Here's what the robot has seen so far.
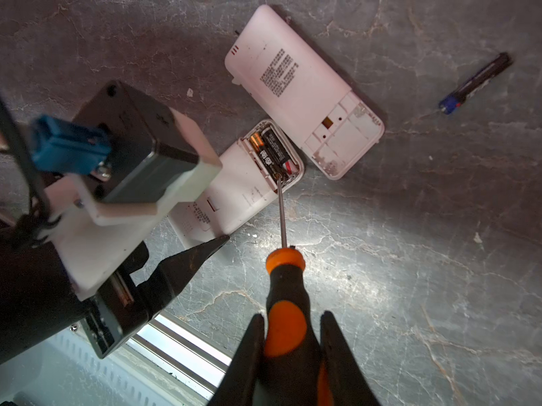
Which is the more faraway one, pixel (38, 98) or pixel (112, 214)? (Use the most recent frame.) Pixel (38, 98)
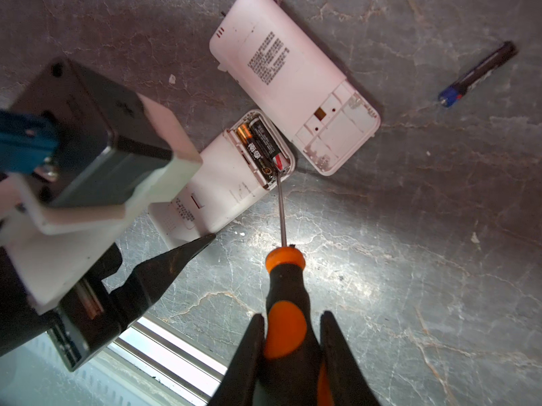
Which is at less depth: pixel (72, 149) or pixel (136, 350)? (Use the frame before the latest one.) Pixel (72, 149)
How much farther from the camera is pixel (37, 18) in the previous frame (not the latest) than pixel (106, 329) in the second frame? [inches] 5.6 inches
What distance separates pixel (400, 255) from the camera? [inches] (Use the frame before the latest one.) Around 6.7 inches
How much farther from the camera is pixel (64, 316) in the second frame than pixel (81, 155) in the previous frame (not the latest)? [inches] 1.3 inches
